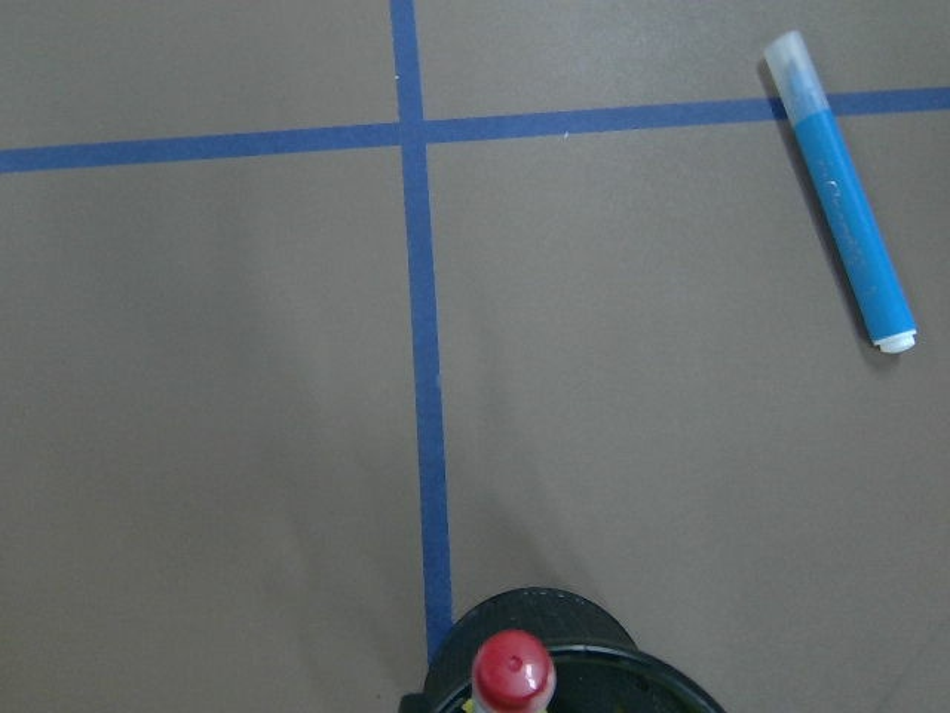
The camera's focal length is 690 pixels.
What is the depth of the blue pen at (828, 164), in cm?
27.3
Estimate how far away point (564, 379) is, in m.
0.27
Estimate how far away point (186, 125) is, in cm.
28.4
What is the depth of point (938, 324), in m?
0.27
